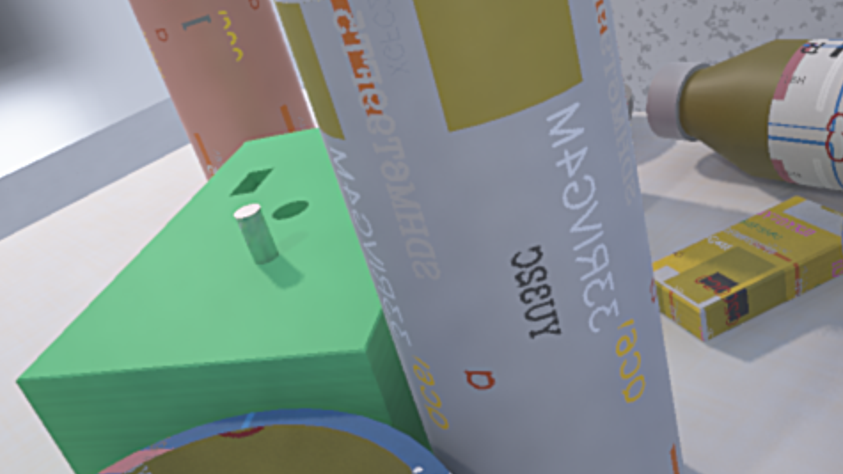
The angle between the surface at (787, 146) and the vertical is 2°.
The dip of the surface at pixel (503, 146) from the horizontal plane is 90°.
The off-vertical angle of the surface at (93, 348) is 90°.
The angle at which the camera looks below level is 27°.
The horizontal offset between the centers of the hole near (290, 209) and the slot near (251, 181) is 3.9cm.
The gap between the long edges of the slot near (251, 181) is 1.0cm.
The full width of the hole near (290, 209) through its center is 1.2cm.
